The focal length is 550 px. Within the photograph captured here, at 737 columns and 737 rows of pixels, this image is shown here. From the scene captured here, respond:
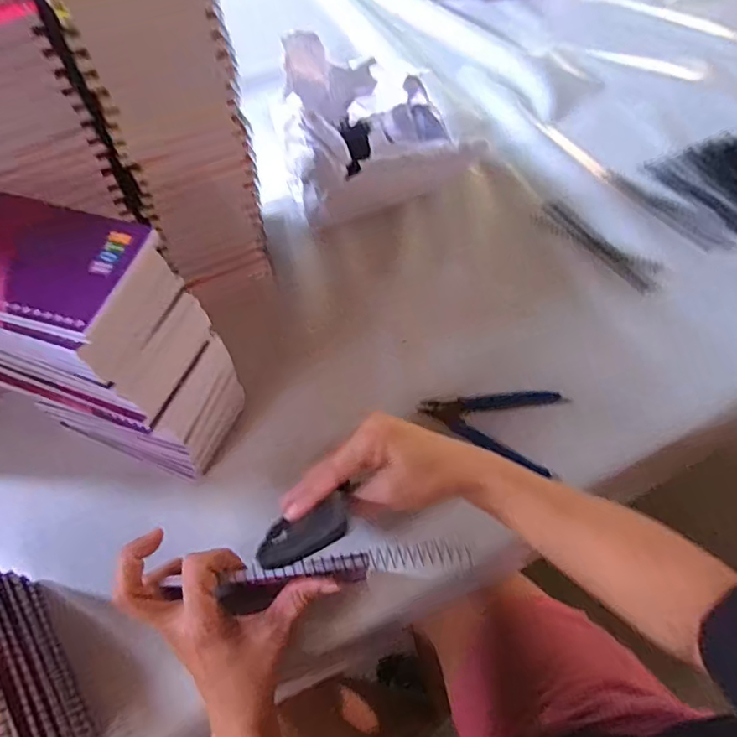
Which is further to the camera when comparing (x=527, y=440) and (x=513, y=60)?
(x=513, y=60)

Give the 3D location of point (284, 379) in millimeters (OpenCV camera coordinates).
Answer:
(-76, 11, 503)

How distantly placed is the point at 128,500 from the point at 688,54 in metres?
0.89

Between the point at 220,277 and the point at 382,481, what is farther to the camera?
the point at 220,277

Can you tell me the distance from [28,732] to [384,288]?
1.399ft

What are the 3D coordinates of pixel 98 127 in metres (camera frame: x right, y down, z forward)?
(-0.174, -0.155, 0.370)

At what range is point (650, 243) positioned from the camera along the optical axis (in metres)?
0.58

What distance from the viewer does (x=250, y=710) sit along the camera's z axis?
1.080 ft

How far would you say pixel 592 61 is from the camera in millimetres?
761

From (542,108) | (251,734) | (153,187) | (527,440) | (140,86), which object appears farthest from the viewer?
(542,108)

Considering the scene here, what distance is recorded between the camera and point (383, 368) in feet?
1.69

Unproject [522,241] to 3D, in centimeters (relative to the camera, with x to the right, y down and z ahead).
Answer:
(16.5, -13.4, 58.4)

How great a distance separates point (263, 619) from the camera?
0.34 meters

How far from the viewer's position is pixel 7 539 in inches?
16.98

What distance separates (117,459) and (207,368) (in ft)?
0.40

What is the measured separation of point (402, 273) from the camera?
21.72 inches

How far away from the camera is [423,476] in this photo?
35.6 centimetres

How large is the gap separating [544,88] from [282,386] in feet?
1.75

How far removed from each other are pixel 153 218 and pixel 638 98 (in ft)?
2.05

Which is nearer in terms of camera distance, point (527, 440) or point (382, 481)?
point (382, 481)

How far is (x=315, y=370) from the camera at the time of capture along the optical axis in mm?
512

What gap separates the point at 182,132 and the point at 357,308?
0.708 feet

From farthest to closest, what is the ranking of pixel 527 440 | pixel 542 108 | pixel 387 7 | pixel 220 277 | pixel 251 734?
pixel 387 7, pixel 542 108, pixel 220 277, pixel 527 440, pixel 251 734
